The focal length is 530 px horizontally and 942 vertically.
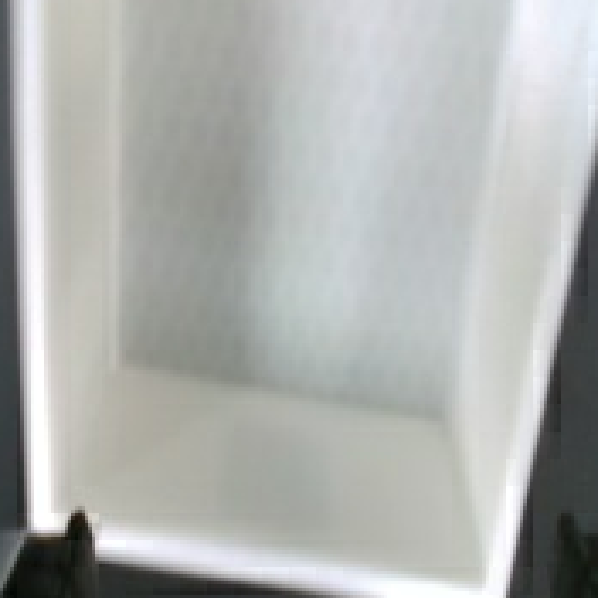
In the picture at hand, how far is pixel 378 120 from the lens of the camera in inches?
5.99

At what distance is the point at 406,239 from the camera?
6.27 inches

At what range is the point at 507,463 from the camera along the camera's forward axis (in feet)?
0.56

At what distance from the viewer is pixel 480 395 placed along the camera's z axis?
0.17m

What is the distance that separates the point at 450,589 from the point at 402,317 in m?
0.06

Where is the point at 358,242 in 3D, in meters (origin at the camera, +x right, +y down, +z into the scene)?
(0.018, -0.009, 0.160)

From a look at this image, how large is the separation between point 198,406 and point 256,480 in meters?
0.02

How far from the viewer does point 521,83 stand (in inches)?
5.85

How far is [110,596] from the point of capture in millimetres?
185

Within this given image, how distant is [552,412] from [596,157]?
4.5 cm

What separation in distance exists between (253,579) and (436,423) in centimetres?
6.8

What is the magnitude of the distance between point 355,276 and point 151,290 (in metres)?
0.06

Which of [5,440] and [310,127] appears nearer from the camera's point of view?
[310,127]

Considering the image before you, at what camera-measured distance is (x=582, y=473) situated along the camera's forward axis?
169 millimetres

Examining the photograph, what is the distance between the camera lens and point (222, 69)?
0.15 metres

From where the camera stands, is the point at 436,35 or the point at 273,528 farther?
the point at 273,528

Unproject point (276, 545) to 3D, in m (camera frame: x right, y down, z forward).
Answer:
(-0.007, 0.046, 0.179)

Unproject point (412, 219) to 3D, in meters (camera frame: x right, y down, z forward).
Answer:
(0.033, -0.013, 0.158)

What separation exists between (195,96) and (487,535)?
0.12 metres

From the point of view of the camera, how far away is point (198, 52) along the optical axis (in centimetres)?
14.9

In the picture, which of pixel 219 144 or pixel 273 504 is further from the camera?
pixel 273 504
